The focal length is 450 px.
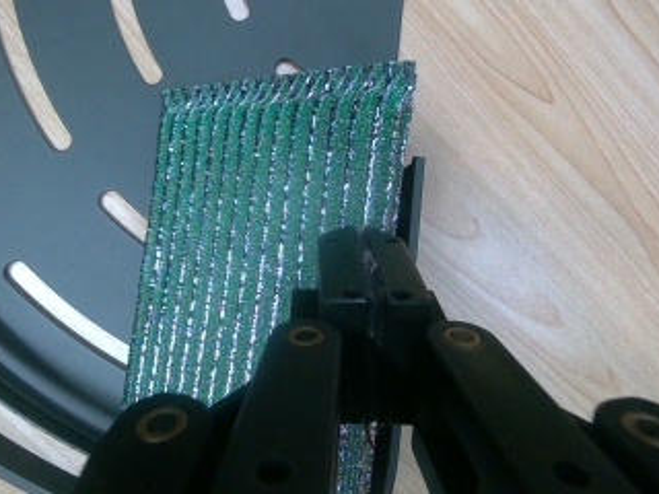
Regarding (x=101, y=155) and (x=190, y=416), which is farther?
(x=101, y=155)

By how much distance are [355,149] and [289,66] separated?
67 millimetres

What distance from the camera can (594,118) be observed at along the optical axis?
0.626 feet

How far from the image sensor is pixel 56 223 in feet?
0.51

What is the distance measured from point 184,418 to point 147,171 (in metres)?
0.12

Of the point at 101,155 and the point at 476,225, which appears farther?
the point at 476,225

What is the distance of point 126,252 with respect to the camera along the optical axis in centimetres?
15.9

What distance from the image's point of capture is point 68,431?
0.15 m

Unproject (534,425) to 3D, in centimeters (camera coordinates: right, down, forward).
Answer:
(2.5, 2.2, 5.5)

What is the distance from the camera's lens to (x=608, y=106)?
7.55 inches

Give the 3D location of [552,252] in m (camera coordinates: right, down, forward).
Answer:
(0.091, 0.002, 0.187)

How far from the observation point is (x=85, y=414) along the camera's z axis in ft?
0.51

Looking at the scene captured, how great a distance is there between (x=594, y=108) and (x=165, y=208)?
0.582 feet

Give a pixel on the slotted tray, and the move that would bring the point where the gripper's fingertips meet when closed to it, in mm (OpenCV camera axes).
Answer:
(1, 175), offset (-120, -31, 39)

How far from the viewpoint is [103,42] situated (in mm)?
158

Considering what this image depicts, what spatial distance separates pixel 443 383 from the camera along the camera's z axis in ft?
0.22

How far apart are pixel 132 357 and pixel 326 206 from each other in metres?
0.09
